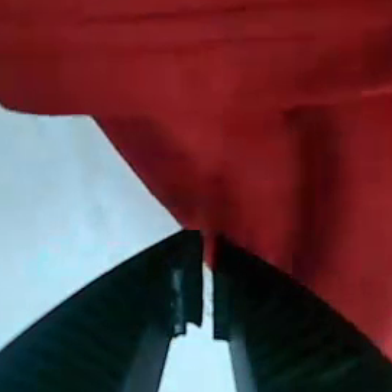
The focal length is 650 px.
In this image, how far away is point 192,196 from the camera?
0.473 ft

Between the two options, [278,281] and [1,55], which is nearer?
[278,281]

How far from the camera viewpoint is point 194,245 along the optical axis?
13.3cm

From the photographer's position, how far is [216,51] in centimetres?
13.9

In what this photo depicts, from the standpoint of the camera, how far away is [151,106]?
14.3 cm

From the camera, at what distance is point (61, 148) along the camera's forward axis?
154 mm

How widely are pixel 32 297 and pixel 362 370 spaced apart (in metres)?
0.104

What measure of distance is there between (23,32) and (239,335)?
0.256ft

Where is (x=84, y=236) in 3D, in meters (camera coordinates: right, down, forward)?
(-0.028, 0.010, 0.165)

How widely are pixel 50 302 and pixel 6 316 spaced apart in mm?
13

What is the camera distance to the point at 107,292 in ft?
0.377

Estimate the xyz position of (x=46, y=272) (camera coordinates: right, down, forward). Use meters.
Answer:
(-0.038, 0.019, 0.170)

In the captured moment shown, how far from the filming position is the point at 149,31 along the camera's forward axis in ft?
0.453

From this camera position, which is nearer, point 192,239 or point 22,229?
point 192,239

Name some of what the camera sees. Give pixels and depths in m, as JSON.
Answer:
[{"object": "red shirt", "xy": [339, 2], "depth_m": 0.132}]

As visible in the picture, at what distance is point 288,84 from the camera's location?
0.454 feet

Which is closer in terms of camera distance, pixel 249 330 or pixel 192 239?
pixel 249 330

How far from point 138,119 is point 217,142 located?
1.8cm
